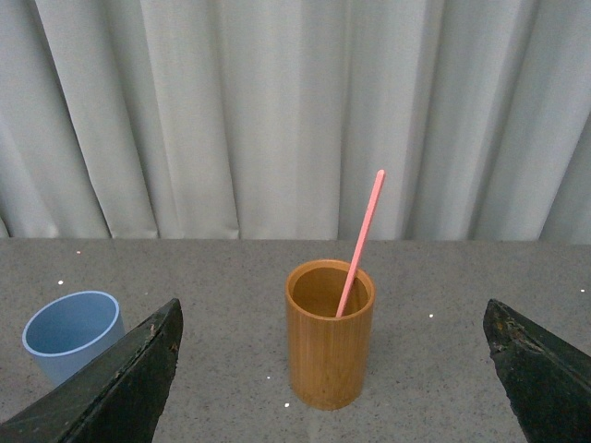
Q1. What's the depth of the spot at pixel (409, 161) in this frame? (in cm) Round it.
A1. 57 centimeters

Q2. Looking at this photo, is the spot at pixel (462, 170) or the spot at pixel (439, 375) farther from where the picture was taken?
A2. The spot at pixel (462, 170)

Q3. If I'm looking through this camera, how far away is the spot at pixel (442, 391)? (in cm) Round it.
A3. 38 centimeters

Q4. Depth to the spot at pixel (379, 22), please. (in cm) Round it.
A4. 49 centimeters

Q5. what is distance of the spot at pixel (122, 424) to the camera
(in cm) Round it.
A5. 7 centimeters

